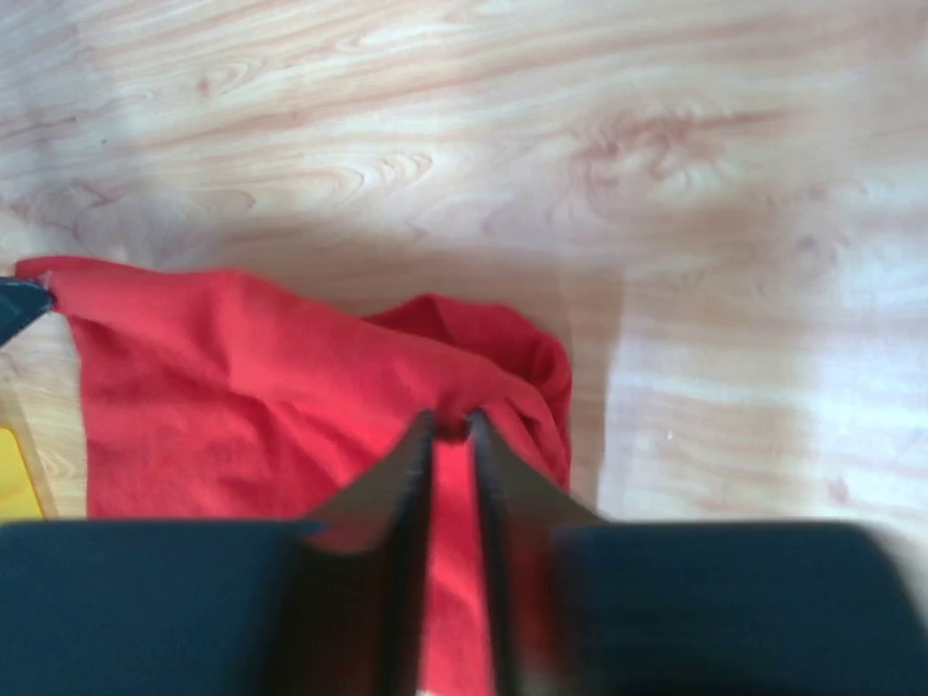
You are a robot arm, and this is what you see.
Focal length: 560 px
| sideways move to the red cloth seen at (234, 419) | Left: 103mm. |
| the red cloth seen at (234, 419) approach depth from the gripper tips | 61mm. |
